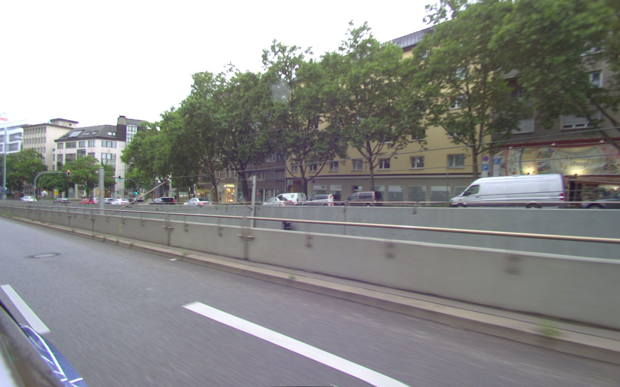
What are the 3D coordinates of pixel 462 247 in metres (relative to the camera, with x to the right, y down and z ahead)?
(5.90, 2.01, 12.08)

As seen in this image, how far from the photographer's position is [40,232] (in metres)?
15.0

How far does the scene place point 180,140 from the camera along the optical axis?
1792 inches

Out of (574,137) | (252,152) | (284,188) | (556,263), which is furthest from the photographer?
(284,188)

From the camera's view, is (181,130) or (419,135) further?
(181,130)

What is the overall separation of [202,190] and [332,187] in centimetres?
3353

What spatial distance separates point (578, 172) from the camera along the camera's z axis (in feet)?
83.4

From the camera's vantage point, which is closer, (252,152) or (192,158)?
(252,152)

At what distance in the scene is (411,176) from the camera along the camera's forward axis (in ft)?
113

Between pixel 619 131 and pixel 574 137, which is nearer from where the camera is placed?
pixel 619 131

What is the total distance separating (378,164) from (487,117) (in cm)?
1165

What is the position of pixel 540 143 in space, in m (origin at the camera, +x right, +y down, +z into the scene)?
(19.94, -3.99, 27.35)

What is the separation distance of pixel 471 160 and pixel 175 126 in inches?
1422

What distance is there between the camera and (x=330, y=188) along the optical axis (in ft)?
142

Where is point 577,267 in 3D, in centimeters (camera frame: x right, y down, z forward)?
(835, 225, 988)

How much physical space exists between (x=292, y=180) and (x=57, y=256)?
131 feet

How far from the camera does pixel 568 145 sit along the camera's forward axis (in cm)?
2608

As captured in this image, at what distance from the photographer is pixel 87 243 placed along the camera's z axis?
35.9ft

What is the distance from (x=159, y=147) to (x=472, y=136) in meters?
48.1

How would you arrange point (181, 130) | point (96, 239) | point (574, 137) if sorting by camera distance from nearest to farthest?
1. point (96, 239)
2. point (574, 137)
3. point (181, 130)

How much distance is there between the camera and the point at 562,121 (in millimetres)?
26490

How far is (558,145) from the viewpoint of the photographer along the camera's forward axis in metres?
26.4

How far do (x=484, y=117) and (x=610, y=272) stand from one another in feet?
49.7
